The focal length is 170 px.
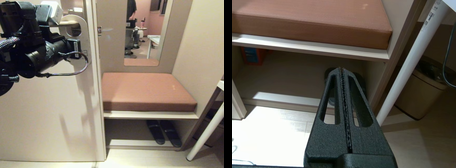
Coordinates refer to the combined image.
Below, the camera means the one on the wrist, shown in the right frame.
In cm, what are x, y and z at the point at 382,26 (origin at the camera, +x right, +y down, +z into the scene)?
(14.4, -21.8, 65.8)

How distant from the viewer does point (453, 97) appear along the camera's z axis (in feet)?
3.930

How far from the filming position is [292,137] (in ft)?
2.733

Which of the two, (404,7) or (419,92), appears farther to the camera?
(419,92)

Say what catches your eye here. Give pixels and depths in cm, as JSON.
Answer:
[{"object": "cushioned bench", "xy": [303, 12], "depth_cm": 65.0}]

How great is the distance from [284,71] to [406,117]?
79.2 centimetres

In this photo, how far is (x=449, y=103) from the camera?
45.58 inches

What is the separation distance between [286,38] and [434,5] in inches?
20.11

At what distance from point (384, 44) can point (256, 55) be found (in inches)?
29.69

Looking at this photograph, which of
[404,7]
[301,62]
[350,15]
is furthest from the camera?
[301,62]

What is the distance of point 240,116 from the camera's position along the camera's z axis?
821mm

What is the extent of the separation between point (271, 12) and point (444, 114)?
1.100m

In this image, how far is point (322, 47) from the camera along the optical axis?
0.665 metres

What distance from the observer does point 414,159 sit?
86.9 cm

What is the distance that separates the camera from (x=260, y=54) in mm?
1008

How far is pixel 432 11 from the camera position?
0.479 metres

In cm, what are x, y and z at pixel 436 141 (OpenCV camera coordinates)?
(48.9, 30.4, 95.8)

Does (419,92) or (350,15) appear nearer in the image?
(350,15)
